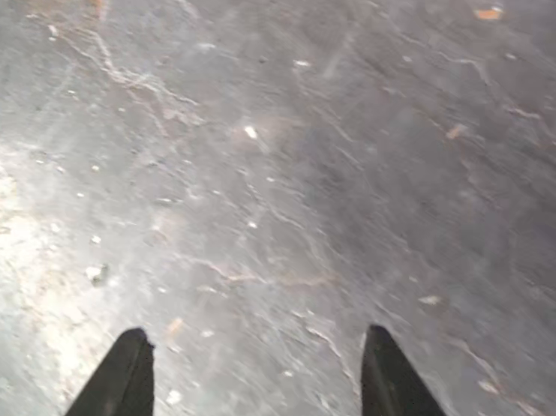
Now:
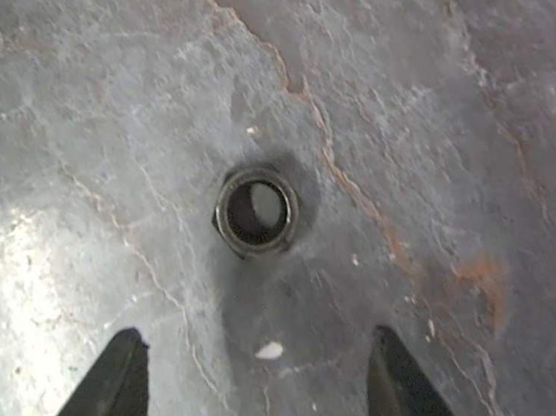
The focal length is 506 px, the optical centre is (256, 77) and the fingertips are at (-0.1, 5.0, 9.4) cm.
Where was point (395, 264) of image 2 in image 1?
out of view
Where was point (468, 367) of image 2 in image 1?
[86, 48]
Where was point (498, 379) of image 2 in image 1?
[111, 49]
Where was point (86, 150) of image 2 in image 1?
out of view
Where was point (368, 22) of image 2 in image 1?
out of view
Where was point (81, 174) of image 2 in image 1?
out of view
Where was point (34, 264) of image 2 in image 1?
out of view
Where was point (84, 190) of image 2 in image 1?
out of view
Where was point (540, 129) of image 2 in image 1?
out of view
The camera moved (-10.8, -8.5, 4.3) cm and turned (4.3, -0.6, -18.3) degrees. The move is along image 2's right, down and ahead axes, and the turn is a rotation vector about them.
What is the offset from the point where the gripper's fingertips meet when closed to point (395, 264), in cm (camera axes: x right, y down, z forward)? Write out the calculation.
Same point in image 1: out of view, so can't triangulate
Estimated depth ≈ 13.4 cm
Right of the camera ≈ 3.7 cm
Down from the camera ≈ 4.7 cm
From the fingertips = (right, down, depth) − fingertips = (3.7, 4.7, 13.4) − (-0.1, 5.0, 9.4) = (3.8, -0.3, 4.0) cm
Would closing now pinch that exact spot? no
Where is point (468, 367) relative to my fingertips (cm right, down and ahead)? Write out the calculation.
Same point in image 1: (86, 48)
Lens distortion: small
With the camera's turn undone = (86, 48) rotated by (-4.3, 0.6, 18.3) degrees = (104, 35)
Shift in x = 104 − 468 = -364 px
Pixels from centre = 104 − 256 = -152 px
Depth = (focal length × move right − pixels from centre × move ahead) ÷ shift = (506 × (-10.8) − (-152) × 4.3) ÷ (-364) = (-5464.8 − (-653.6)) ÷ (-364) = -4811.2 ÷ (-364) = 13.2 cm
Right of the camera ≈ 5.6 cm
Down from the camera ≈ 7.1 cm
From the fingertips = (right, down, depth) − fingertips = (5.6, 7.1, 13.2) − (-0.1, 5.0, 9.4) = (5.7, 2.1, 3.8) cm
Would closing now pinch that exact spot? no
